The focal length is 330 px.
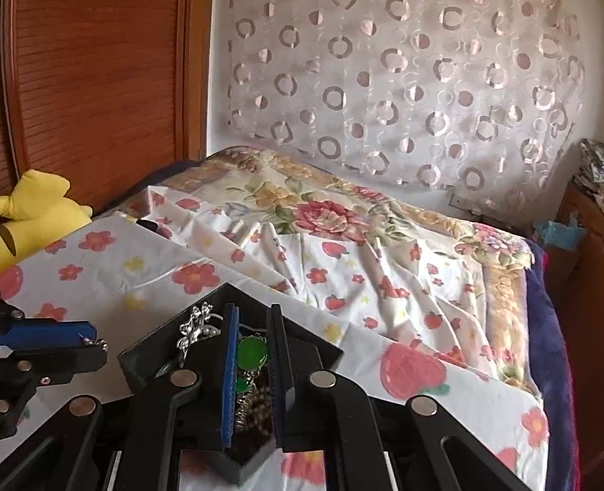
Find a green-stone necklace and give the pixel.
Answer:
(251, 354)

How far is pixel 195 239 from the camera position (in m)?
0.775

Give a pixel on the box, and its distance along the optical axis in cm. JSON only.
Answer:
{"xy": [143, 354], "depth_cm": 22.9}

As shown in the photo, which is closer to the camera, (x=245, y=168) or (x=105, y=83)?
(x=105, y=83)

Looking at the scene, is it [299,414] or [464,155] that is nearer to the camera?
[299,414]

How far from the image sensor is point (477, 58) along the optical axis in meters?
1.406

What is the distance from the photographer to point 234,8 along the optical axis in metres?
1.688

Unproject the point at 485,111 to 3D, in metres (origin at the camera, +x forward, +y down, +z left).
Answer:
(1.544, -0.731, -1.078)

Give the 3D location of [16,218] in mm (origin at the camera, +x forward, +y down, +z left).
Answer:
(502, -54, 606)

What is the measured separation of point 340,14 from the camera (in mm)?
1539

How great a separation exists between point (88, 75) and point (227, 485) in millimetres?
1019

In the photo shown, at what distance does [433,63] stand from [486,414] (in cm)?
180.6

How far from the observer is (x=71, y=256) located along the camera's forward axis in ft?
1.187

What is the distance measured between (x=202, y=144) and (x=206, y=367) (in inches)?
92.52

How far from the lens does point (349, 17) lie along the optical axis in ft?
5.046

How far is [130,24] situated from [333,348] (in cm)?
108.7

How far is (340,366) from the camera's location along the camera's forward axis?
0.305 meters

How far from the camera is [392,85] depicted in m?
1.674

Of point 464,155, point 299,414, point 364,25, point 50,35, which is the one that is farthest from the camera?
point 464,155

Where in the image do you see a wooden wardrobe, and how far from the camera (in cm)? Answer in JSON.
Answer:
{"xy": [15, 61], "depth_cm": 46.2}
